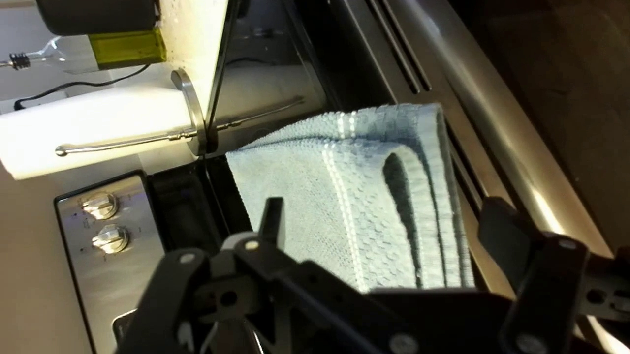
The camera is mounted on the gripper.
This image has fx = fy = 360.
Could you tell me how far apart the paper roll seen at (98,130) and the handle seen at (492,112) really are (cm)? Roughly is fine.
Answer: About 59 centimetres.
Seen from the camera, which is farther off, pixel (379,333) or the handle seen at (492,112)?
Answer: The handle seen at (492,112).
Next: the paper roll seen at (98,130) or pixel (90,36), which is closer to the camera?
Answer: The paper roll seen at (98,130).
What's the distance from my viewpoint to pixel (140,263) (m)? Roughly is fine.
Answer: About 0.65 metres.
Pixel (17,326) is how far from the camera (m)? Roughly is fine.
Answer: About 0.65 metres.
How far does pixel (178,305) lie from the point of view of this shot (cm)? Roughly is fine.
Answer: About 9 centimetres.
